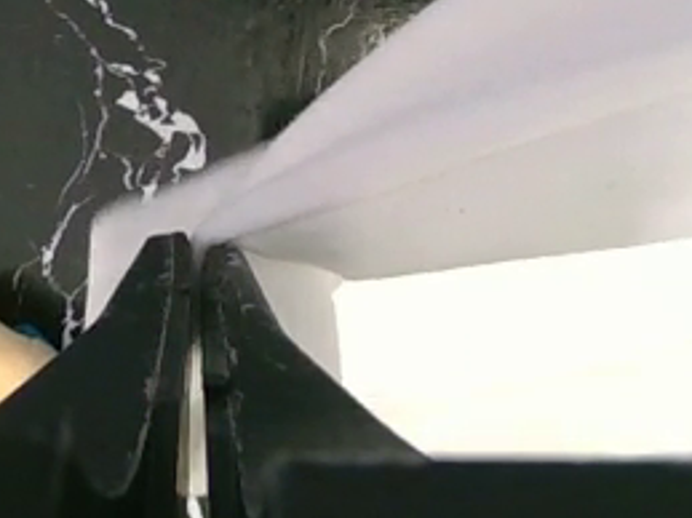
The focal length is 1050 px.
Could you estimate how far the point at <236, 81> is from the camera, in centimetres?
The point at <236, 81> sits about 28.1 centimetres away.

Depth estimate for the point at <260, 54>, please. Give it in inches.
The point at <260, 54> sits about 10.9 inches away.

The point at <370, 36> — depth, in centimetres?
It's 26.7 centimetres away.

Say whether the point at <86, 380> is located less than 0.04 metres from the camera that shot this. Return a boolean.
False

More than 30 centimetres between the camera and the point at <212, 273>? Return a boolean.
False

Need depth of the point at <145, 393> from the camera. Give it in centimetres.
I'd say 9.0 centimetres.

